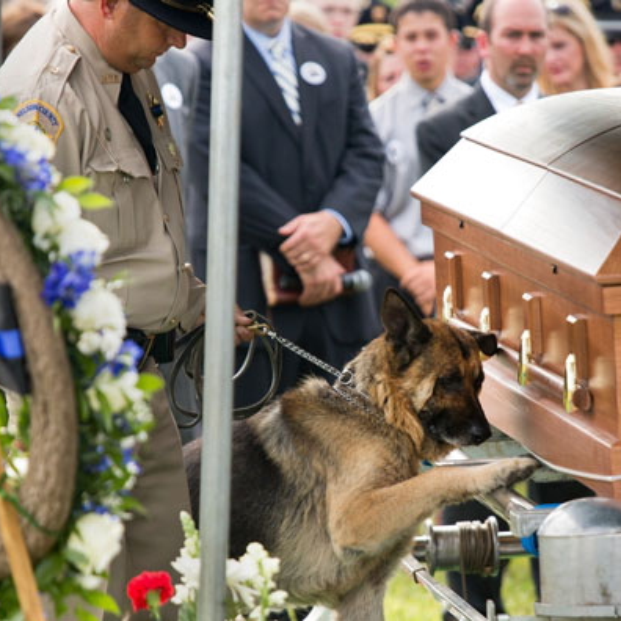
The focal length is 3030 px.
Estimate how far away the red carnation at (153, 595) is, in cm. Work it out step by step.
Edge pixels: (154, 570), (154, 620)
Physical size ≈ 11.3 cm
Size in the image = 620 - 570 = 50 px
Depth = focal length * physical size / size in the image = 3030 * 11.3 / 50 = 684.8 cm
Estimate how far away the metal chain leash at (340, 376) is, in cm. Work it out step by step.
Edge pixels: (252, 313), (374, 411)
Physical size ≈ 44.8 cm
Size in the image = sqrt((374 - 252)^2 + (411 - 313)^2) = 156 px
Depth = focal length * physical size / size in the image = 3030 * 44.8 / 156 = 870.2 cm
